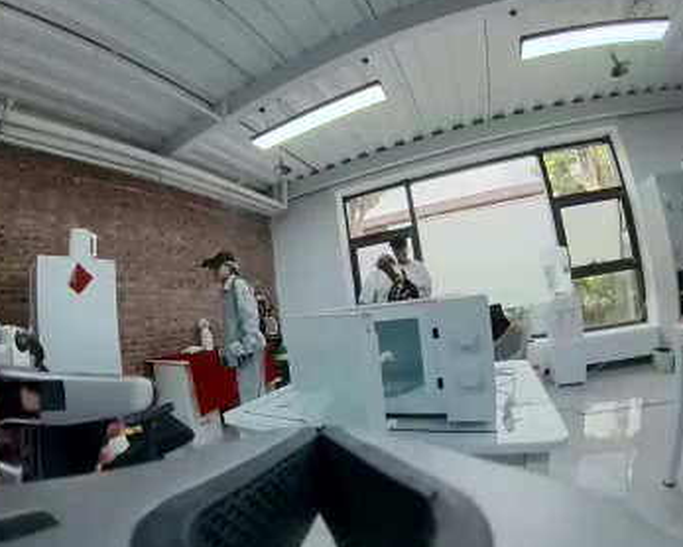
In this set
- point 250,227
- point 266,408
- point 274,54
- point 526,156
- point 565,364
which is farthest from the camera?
point 250,227

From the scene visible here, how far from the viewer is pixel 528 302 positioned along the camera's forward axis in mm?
3057

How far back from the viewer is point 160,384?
224.9 centimetres

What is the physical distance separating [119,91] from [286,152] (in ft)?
6.048

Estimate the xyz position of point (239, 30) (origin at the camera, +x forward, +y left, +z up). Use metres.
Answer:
(1.560, 0.643, 1.599)

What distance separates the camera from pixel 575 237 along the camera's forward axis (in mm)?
2882

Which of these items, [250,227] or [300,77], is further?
[250,227]

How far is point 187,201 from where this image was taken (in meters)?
2.993

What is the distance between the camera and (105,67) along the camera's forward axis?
148.6cm

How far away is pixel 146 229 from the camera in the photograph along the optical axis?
250.8 cm

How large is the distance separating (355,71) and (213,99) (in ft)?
3.920

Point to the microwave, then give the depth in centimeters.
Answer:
[447, 357], 53.3 centimeters

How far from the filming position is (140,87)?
1785 mm

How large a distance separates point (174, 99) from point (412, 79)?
6.588 feet

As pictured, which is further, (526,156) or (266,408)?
(526,156)

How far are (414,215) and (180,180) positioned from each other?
272.8 centimetres

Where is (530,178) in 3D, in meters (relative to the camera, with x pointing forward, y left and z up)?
(3.096, -2.209, 1.113)

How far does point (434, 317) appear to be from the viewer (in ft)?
1.845
